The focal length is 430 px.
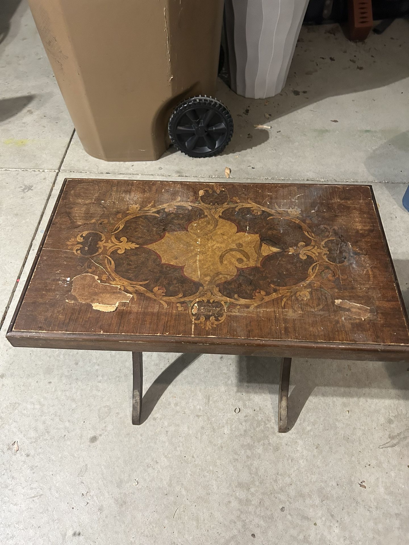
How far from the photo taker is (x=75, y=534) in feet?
4.62

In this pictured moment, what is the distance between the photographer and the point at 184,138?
237 centimetres

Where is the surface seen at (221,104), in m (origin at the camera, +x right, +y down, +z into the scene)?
(0.09, -0.88, 2.22)

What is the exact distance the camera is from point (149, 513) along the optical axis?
4.74 ft

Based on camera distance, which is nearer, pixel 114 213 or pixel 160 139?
pixel 114 213

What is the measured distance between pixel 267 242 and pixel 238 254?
4.6 inches

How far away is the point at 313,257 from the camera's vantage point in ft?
4.59

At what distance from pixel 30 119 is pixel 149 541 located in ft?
8.37

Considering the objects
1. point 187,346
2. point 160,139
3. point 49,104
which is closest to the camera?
point 187,346

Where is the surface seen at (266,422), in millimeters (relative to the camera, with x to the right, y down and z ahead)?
(236, 574, 1625)

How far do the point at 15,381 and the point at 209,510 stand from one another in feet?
2.99

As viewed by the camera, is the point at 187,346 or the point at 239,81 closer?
the point at 187,346

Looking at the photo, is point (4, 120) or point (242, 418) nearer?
point (242, 418)

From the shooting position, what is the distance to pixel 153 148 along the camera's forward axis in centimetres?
242

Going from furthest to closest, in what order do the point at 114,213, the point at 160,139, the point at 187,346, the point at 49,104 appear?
the point at 49,104
the point at 160,139
the point at 114,213
the point at 187,346

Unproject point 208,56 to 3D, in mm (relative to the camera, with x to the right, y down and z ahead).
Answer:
(21, -1114, 2189)

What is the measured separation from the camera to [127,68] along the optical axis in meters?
1.99

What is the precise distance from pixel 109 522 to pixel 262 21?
2.54m

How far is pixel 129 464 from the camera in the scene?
153 centimetres

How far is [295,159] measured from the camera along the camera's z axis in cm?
252

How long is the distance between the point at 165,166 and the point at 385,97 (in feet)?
5.41

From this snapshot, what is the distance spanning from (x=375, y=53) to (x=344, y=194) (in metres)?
2.38

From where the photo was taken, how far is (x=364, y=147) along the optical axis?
2594 millimetres
